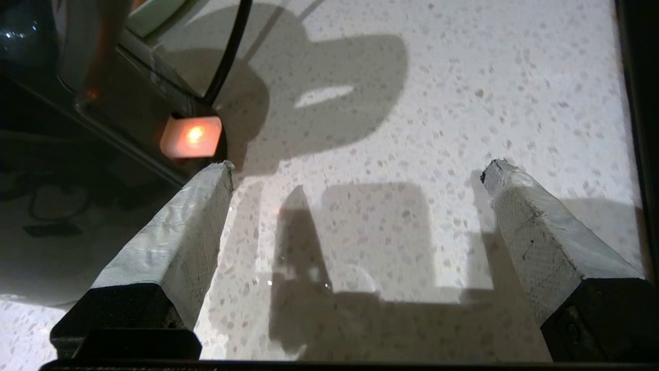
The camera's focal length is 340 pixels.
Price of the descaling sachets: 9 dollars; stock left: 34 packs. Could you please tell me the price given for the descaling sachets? 9 dollars
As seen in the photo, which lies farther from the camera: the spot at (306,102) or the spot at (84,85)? spot at (306,102)
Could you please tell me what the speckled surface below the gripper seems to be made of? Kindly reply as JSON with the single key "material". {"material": "stone or a stone-like composite"}
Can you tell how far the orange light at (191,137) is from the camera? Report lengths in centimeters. 14.2
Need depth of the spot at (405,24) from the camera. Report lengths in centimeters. 20.5
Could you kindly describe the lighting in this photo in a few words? Dim, with distinct shadows
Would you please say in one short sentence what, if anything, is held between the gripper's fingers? The gripper isn't holding anything between its fingers.
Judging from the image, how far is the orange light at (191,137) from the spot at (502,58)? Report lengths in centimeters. 16.1
